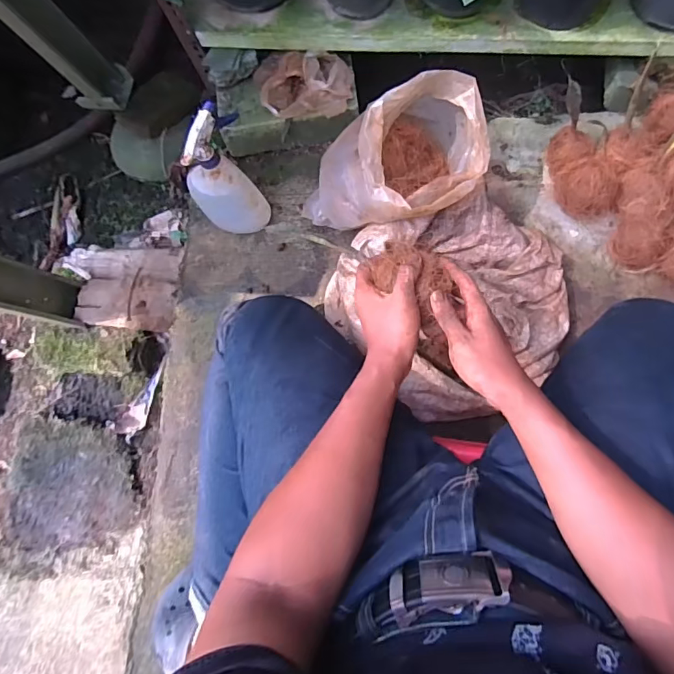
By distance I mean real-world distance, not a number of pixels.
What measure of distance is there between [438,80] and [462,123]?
3.94 inches

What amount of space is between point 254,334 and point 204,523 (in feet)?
0.758

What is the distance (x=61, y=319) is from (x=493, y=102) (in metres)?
0.960

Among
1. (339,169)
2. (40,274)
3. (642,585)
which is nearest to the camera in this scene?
(642,585)

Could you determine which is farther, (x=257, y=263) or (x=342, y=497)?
(x=257, y=263)

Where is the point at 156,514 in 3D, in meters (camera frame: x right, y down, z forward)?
(-0.275, 0.271, 0.829)

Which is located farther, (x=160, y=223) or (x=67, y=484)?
(x=160, y=223)

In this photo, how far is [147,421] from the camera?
0.891m

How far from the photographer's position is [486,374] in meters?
0.451

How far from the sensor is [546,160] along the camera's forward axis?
0.800m

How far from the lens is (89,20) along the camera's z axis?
1085 millimetres

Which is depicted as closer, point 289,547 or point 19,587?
point 289,547

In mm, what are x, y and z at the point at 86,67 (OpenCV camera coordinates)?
(-440, -485, 841)

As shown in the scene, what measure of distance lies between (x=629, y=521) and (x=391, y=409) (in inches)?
8.82

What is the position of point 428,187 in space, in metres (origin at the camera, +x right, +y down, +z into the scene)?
(0.133, -0.218, 0.636)

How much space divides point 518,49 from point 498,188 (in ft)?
0.795

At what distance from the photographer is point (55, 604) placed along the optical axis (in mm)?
824

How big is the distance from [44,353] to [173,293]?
22.9 centimetres

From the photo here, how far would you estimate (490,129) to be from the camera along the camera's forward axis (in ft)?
2.746

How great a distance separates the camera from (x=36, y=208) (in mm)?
1060

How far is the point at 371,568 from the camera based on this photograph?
42.0 cm

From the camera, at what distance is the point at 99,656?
2.618 ft

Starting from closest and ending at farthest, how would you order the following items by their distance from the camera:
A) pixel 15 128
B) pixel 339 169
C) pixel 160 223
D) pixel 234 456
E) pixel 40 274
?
pixel 234 456 < pixel 339 169 < pixel 40 274 < pixel 160 223 < pixel 15 128
